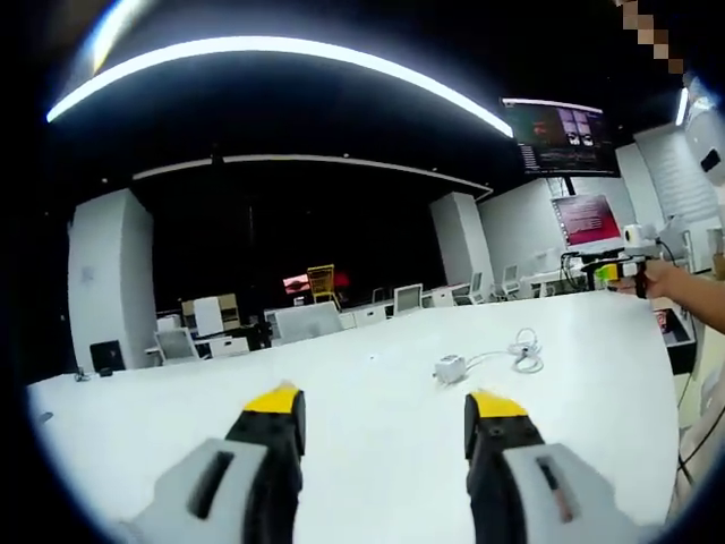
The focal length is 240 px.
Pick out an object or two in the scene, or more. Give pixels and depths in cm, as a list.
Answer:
- hanging screen (560, 137): 63.9 cm
- small white charger adapter (449, 368): 33.6 cm
- white table (340, 373): 49.8 cm

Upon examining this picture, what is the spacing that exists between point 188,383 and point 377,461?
63.4 cm

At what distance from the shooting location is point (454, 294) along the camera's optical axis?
11.309 ft

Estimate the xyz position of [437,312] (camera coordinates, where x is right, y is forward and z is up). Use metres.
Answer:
(0.291, 1.163, -0.160)

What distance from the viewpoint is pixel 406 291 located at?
9.401 ft

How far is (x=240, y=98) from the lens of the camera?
4.524ft

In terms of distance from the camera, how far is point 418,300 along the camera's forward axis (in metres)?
2.982

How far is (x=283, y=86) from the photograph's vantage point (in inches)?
58.12

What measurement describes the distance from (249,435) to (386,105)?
9.280 ft

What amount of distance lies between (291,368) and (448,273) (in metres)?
4.136

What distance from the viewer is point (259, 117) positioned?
1.707 metres

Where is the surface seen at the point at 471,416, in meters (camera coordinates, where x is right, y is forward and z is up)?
(0.042, 0.091, -0.063)

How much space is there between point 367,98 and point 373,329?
7.446ft

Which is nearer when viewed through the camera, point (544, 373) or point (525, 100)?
point (544, 373)

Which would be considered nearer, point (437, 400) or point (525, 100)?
point (437, 400)

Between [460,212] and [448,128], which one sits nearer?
[448,128]

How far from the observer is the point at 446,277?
4499mm

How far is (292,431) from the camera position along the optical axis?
2.80 inches
